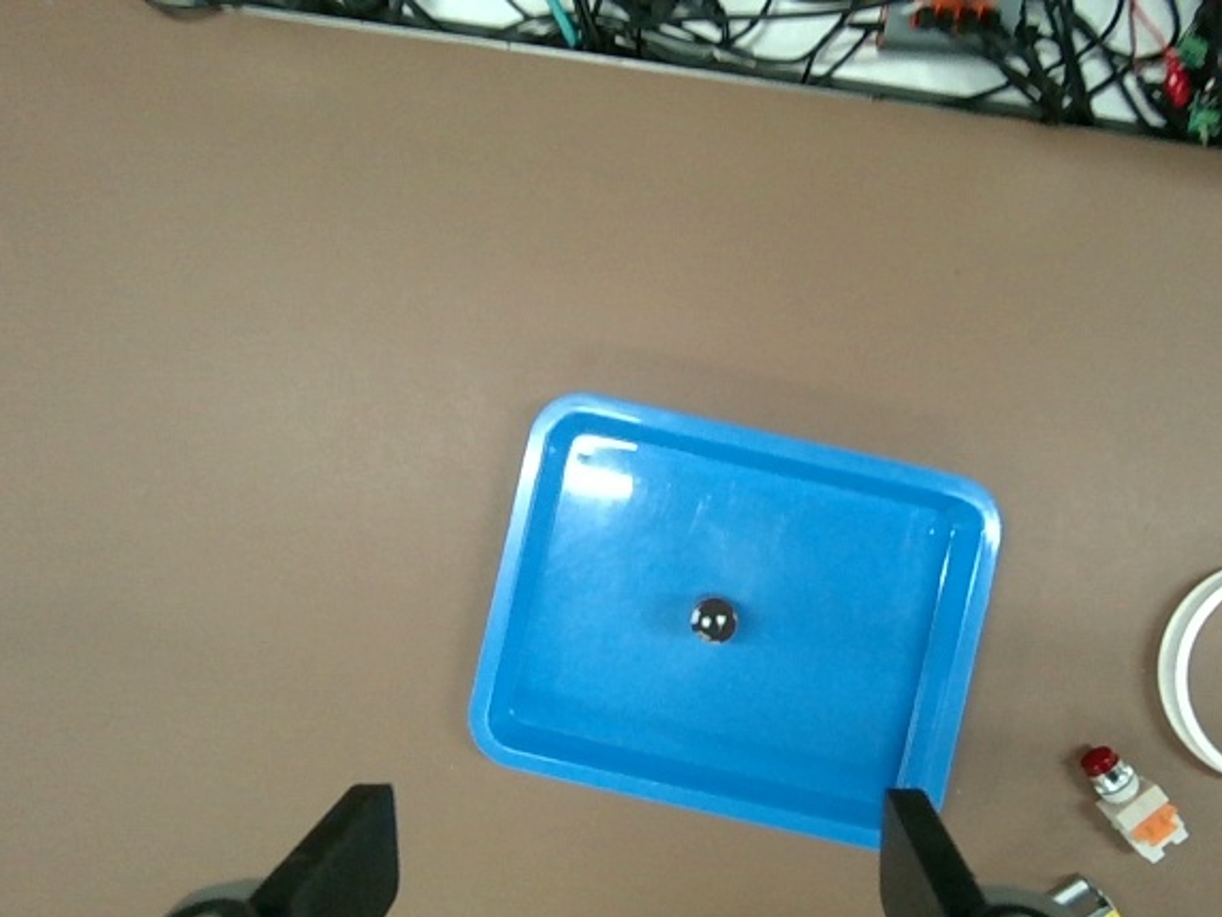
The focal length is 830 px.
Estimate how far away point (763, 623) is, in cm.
60.1
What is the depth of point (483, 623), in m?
0.603
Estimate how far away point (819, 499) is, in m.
0.601
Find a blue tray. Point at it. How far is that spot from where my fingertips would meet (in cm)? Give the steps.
Where the fingertips would meet: pixel (638, 835), depth ~ 16.4 cm
Blue tray: pixel (851, 561), depth ~ 60.1 cm
Ahead = object depth - fingertip depth = 60.1 - 16.4 = 43.7 cm
Right of the fingertips ~ 12.7 cm
Down from the fingertips ~ -3.4 cm
Straight-line distance = sqrt(ahead**2 + right**2 + down**2) = sqrt(43.7**2 + 12.7**2 + (-3.4)**2) = 45.6 cm
